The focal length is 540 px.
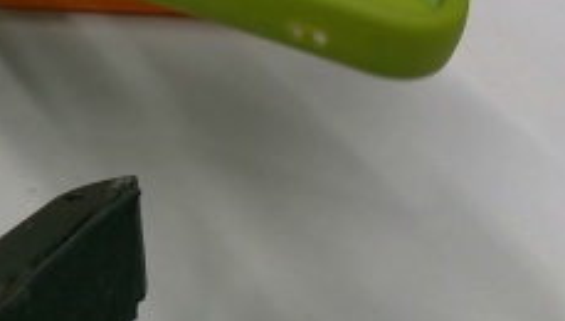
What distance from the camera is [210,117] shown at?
0.615 feet

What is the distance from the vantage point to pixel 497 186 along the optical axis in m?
0.18

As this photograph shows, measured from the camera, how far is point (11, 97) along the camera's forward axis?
184mm

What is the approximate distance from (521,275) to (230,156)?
101 mm

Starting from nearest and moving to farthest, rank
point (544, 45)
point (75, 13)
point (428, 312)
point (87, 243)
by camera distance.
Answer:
point (87, 243) < point (428, 312) < point (75, 13) < point (544, 45)

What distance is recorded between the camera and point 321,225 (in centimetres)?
16.6

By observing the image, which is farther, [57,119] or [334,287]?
[57,119]

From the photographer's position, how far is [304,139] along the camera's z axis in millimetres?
186

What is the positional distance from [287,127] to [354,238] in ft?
0.15

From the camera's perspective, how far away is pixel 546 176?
18.7cm

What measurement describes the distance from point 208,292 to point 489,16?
18.1cm

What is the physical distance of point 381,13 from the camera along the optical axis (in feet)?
0.31

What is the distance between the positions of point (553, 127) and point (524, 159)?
25 millimetres

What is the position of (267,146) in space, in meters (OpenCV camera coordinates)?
(-0.004, -0.005, 0.182)

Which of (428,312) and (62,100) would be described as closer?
(428,312)

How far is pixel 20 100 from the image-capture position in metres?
0.18

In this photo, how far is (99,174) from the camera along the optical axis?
6.68 inches

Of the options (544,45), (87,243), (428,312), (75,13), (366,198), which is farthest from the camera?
(544,45)

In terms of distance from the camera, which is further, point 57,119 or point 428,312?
point 57,119

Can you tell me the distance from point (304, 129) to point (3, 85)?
3.94 inches

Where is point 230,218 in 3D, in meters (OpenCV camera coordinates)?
(-0.015, 0.017, 0.165)

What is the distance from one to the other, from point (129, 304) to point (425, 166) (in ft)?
0.41

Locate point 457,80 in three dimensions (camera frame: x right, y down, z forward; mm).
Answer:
(72, -33, 212)
